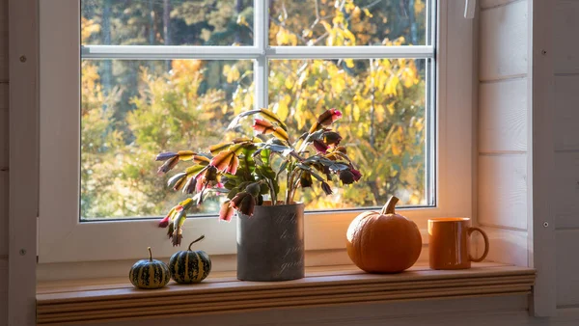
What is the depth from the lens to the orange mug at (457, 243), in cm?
287.1
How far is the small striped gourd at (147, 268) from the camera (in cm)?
267.8
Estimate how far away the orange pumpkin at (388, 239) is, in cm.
279.8
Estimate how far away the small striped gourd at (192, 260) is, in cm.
272.4
